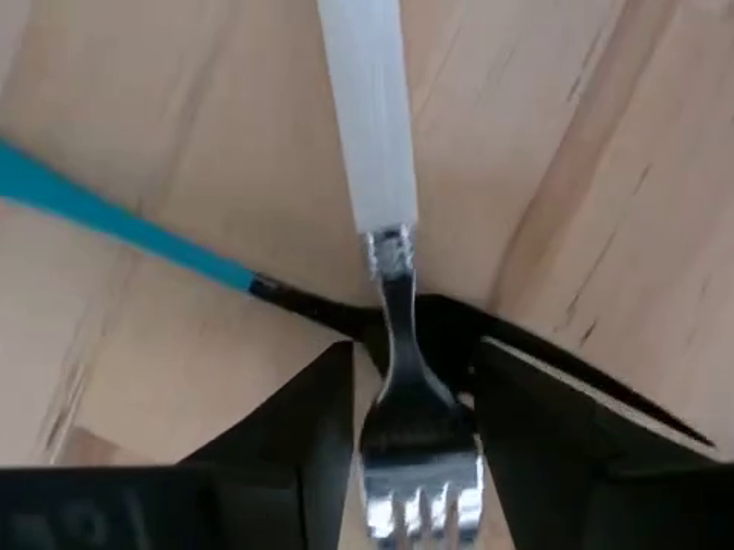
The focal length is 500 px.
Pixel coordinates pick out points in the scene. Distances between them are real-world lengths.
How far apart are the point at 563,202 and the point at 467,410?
0.164ft

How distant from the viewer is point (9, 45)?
114 millimetres

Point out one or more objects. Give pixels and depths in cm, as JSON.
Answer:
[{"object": "white-handled fork", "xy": [387, 229], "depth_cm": 10.2}]

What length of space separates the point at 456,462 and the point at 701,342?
63mm

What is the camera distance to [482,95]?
108 millimetres

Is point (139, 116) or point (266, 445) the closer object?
point (266, 445)

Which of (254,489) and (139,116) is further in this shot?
(139,116)

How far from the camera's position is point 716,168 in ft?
0.349

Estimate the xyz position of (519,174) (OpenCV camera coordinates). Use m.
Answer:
(0.034, -0.022, 0.109)

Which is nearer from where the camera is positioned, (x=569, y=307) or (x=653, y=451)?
(x=653, y=451)

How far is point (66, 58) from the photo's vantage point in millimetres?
113

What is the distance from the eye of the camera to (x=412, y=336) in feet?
0.327

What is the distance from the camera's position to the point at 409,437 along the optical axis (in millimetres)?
97

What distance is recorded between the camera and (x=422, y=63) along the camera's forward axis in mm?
108

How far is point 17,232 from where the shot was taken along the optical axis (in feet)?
0.385

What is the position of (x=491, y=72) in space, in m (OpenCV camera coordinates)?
(0.027, -0.044, 0.108)

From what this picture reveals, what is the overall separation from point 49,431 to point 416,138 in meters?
0.113

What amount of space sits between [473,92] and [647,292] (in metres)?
0.059
